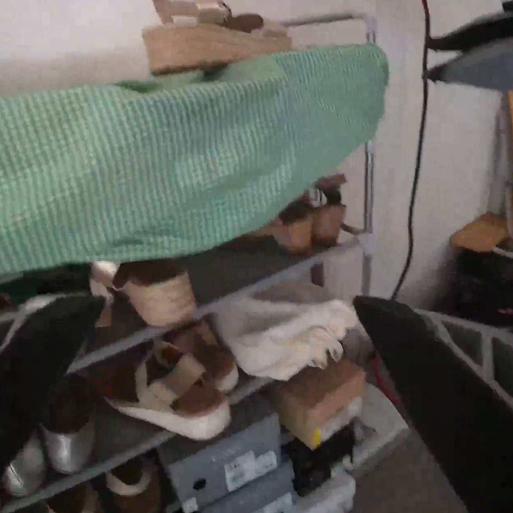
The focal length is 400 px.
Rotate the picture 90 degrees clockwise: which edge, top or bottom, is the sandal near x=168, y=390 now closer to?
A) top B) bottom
A
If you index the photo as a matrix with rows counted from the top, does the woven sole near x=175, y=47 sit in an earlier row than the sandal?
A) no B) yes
B
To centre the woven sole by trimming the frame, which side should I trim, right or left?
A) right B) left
A
